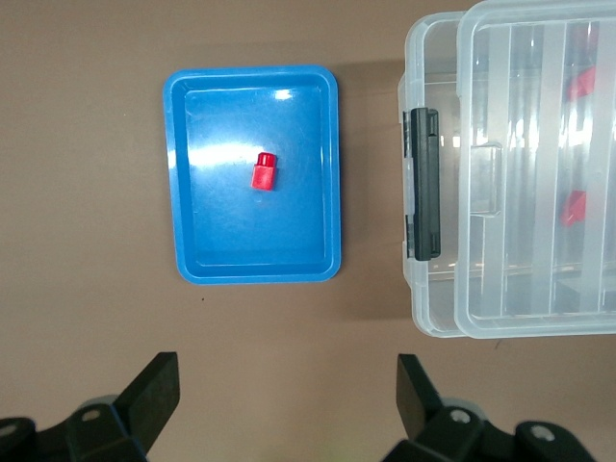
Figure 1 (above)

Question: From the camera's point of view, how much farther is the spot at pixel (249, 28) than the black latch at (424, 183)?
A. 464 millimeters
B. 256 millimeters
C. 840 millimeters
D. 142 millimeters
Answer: D

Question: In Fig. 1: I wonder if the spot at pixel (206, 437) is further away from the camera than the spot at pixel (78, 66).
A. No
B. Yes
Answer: B

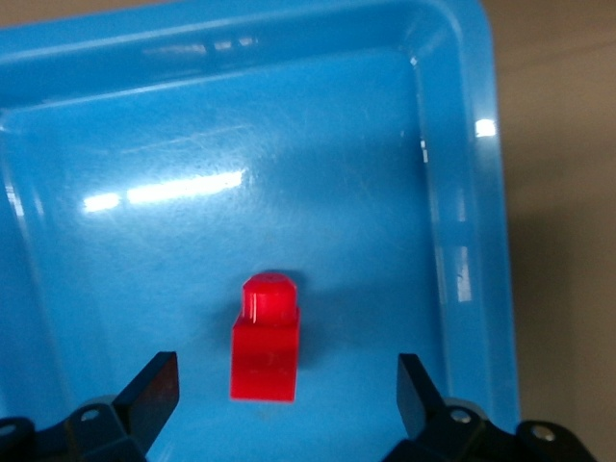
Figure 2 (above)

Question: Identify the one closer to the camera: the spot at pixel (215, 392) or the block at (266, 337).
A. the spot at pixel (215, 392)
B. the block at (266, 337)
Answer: B

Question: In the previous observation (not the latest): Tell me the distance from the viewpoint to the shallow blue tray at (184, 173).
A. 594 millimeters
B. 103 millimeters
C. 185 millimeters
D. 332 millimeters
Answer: A

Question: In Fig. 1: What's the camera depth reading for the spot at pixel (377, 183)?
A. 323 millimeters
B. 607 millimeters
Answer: B

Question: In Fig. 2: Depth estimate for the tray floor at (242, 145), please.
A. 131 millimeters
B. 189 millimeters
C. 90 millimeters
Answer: B

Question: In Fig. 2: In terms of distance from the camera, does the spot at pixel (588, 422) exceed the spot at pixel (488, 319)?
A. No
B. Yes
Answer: B

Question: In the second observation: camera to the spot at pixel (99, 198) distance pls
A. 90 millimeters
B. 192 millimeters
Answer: B

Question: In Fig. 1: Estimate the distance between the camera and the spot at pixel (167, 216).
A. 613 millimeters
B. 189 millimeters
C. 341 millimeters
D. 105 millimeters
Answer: A

